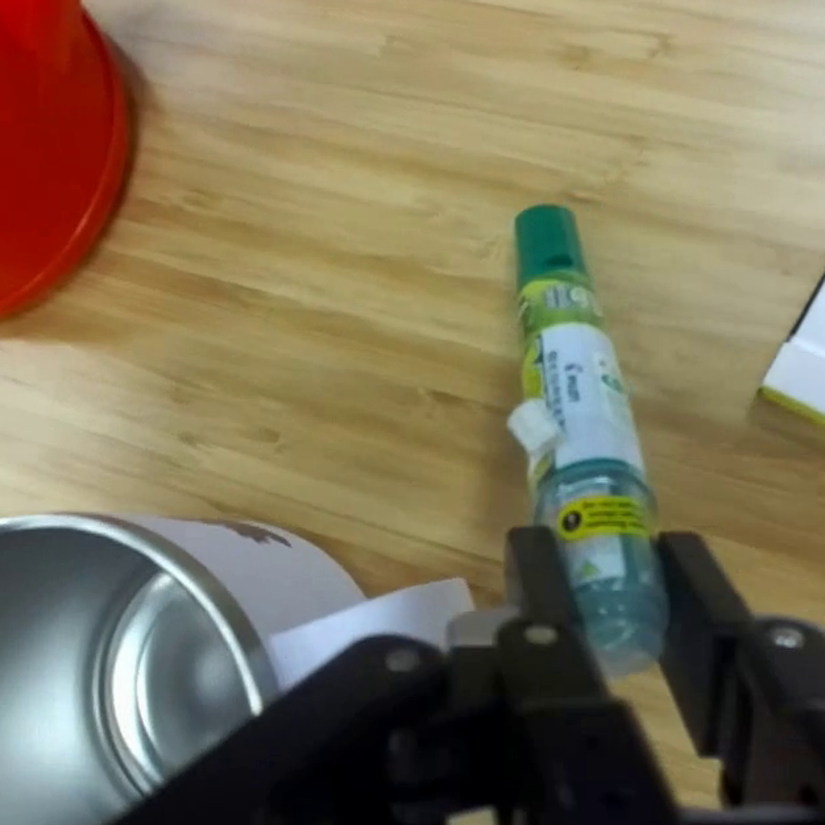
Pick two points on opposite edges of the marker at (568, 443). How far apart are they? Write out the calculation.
Actual size ~ 2.1 cm
Edges: (526, 455), (636, 426)
Apparent size = sqrt((636 - 526)**2 + (455 - 426)**2) = 114 px
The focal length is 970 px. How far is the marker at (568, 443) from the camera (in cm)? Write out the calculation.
Distance from the camera = focal length * actual size / apparent size = 970 * 2.1 / 114 = 17.9 cm
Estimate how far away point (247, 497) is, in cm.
27.0
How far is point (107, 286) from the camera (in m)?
0.28
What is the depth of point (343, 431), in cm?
26.5
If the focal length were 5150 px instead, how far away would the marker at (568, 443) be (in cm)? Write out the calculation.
Distance from the camera = focal length * actual size / apparent size = 5150 * 2.1 / 114 = 94.9 cm
